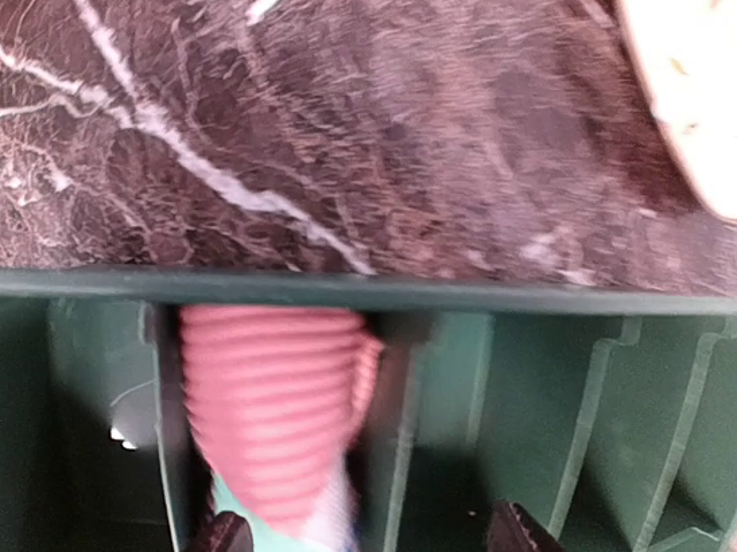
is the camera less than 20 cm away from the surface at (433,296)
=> Yes
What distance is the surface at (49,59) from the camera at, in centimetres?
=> 12.9 cm
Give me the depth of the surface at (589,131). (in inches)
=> 7.5 in
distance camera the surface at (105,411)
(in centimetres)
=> 15.0 cm
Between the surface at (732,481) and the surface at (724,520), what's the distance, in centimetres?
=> 2.1 cm
